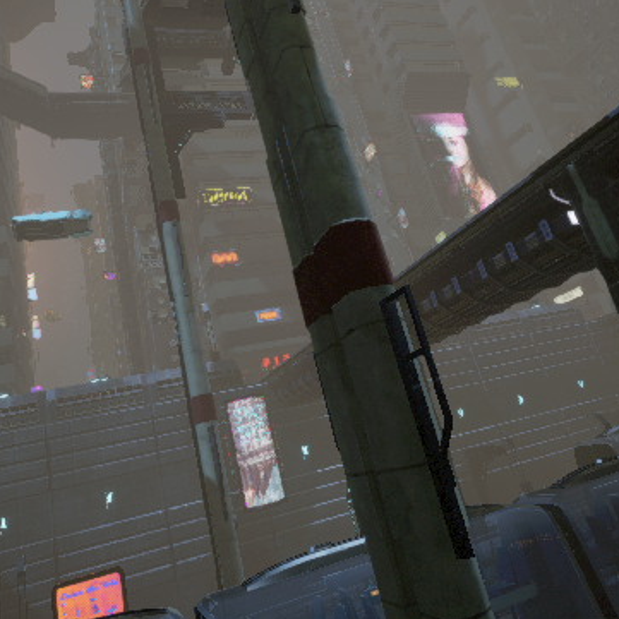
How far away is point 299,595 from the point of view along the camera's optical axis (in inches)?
1262

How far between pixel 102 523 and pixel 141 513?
2.18 metres

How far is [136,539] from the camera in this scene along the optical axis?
31.5 meters

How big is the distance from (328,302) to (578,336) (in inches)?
1739

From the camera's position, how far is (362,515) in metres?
9.02

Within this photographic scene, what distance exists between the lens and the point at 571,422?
44.3 m

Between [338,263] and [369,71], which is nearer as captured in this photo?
[338,263]

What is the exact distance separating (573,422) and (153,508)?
103ft

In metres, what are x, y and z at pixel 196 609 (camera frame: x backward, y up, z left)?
(-11.66, -6.02, 2.34)

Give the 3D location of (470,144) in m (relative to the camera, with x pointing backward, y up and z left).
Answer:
(-70.85, 21.57, -20.70)

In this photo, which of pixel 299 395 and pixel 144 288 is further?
pixel 144 288

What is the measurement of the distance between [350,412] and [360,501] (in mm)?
1383

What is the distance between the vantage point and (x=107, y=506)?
31638 millimetres

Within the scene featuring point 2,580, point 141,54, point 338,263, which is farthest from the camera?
point 2,580

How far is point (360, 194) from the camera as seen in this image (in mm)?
8845

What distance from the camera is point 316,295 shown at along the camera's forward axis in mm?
9386

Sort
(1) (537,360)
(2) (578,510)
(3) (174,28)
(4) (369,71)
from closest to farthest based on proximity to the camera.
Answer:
(3) (174,28) → (2) (578,510) → (1) (537,360) → (4) (369,71)

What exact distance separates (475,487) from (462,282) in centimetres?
2616

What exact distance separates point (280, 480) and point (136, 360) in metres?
18.9

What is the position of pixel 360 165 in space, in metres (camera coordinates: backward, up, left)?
(-61.93, 16.66, -5.75)

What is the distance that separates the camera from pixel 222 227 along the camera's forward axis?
164 ft

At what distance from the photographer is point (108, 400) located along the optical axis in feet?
110

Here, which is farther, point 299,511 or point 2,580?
point 299,511
